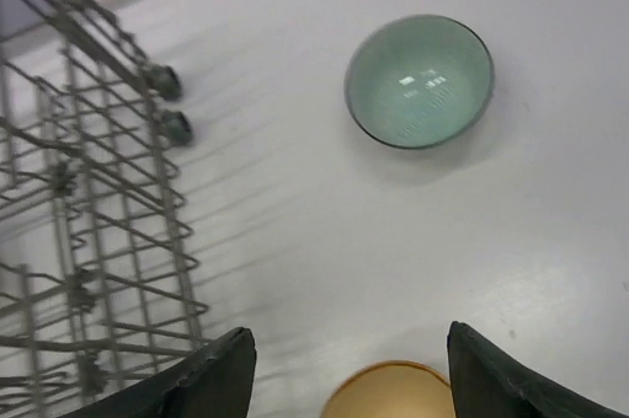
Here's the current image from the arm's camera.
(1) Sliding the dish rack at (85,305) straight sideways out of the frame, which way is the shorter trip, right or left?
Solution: Left
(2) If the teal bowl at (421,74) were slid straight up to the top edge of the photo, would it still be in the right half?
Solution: Yes
